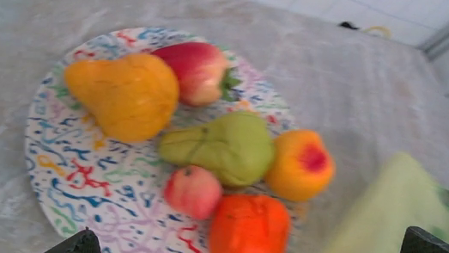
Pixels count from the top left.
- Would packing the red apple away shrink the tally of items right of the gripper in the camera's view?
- No.
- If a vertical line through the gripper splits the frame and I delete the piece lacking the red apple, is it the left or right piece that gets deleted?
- Right.
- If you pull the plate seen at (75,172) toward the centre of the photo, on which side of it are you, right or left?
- Right.
